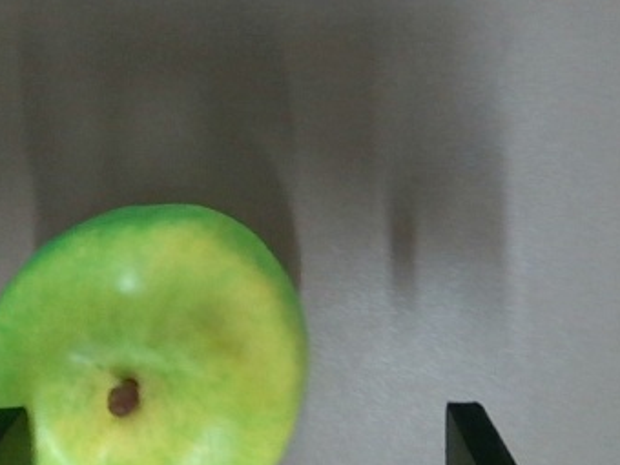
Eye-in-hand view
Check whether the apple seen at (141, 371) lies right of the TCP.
No
